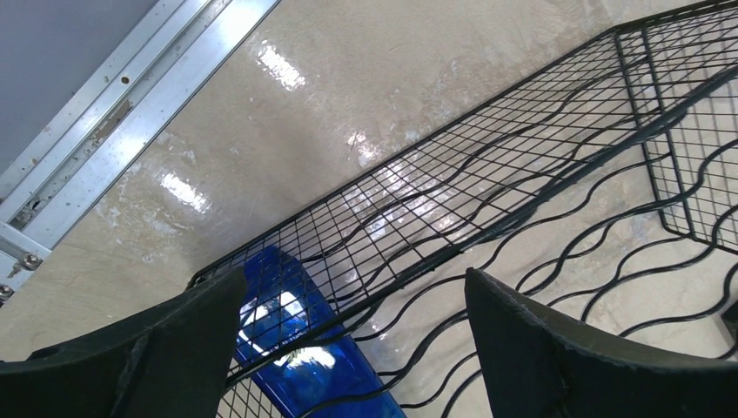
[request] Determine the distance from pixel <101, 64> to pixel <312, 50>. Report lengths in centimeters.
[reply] About 13.7 cm
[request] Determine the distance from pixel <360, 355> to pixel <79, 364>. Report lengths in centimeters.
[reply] About 20.1 cm
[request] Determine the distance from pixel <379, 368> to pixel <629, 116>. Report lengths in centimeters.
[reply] About 30.4 cm
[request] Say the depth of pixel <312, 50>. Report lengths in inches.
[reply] About 9.7 in
